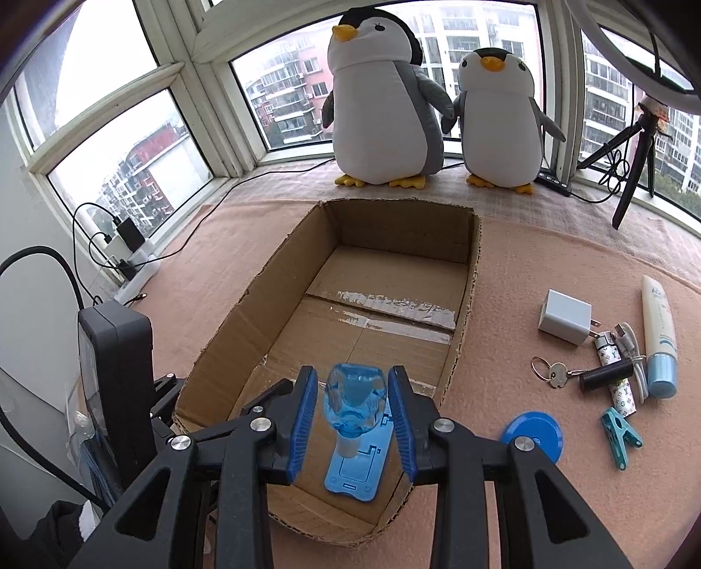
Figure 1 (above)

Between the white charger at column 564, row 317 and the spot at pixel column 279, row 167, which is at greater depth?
the spot at pixel column 279, row 167
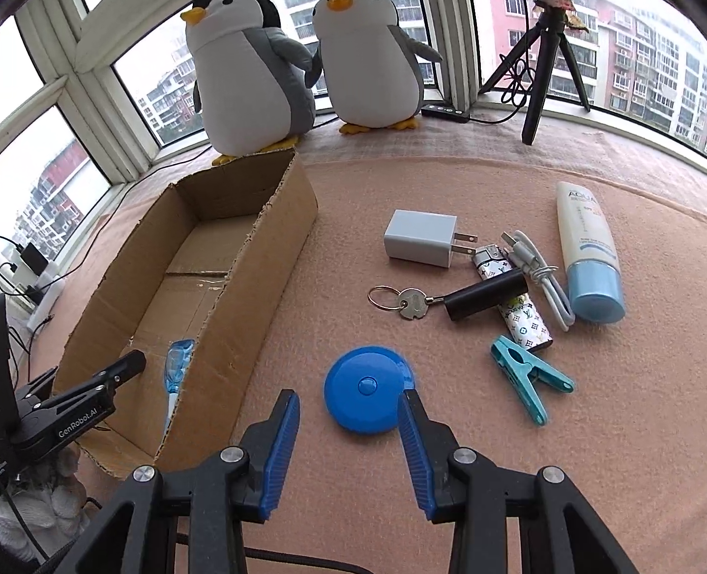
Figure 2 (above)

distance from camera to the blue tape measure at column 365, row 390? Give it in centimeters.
about 15 centimeters
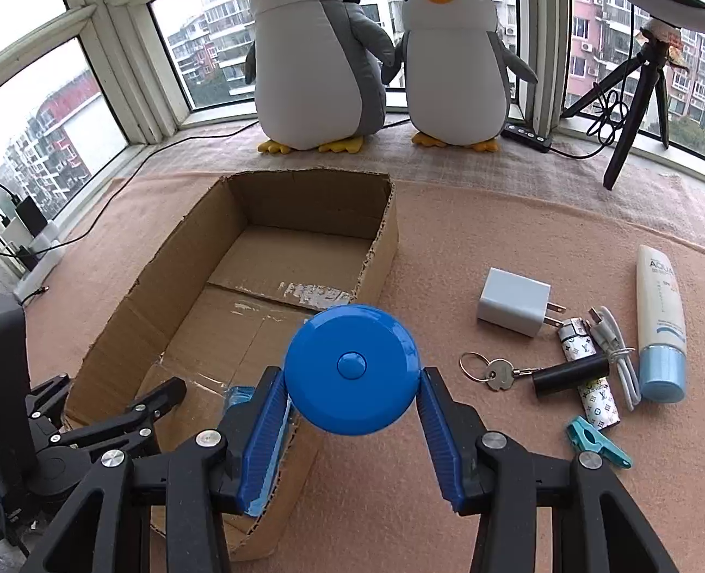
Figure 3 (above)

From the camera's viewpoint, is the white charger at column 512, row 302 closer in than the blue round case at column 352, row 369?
no
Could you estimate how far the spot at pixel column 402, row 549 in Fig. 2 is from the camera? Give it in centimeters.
about 11 centimeters
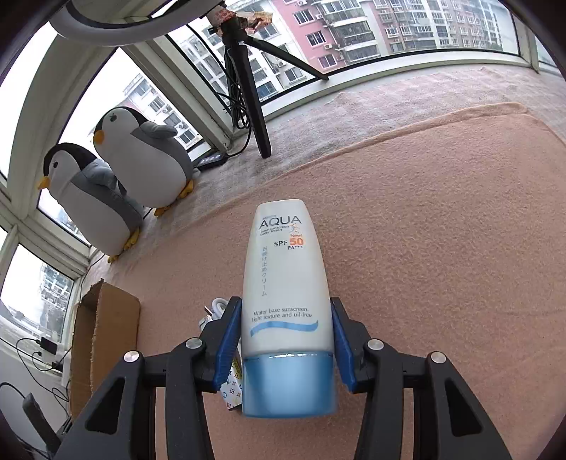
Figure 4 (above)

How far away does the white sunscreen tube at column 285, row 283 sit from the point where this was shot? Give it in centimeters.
about 10 centimeters
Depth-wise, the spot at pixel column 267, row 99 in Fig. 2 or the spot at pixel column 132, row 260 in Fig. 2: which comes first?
the spot at pixel column 132, row 260 in Fig. 2
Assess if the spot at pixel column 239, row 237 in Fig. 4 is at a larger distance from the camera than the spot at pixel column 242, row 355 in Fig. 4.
yes
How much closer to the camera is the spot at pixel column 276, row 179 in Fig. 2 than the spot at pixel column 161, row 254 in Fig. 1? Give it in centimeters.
21 centimeters
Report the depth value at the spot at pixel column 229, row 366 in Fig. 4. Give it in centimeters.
about 8 centimeters
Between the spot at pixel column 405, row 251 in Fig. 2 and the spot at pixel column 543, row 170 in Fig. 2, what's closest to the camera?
the spot at pixel column 405, row 251 in Fig. 2
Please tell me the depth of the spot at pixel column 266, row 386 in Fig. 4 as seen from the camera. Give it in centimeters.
about 8 centimeters
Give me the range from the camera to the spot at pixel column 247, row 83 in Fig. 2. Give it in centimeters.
about 32 centimeters
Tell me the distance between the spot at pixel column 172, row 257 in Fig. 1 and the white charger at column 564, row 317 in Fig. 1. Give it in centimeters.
about 60 centimeters
